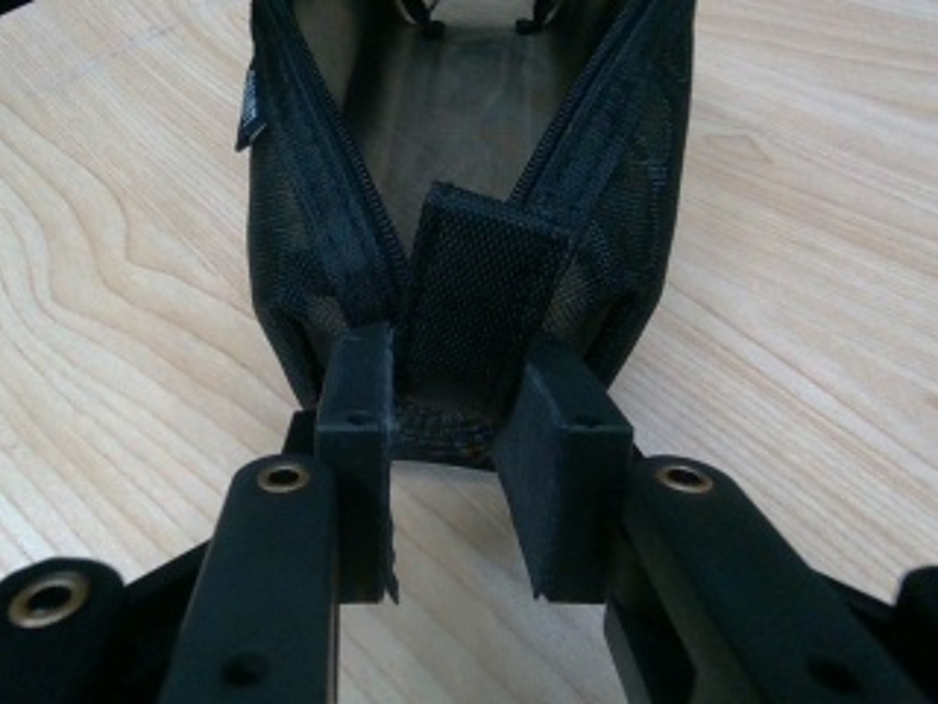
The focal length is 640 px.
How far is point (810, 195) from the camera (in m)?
0.189
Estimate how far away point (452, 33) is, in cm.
25.8
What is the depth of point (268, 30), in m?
0.110
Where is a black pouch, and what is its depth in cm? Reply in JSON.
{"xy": [467, 148], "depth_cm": 21.6}
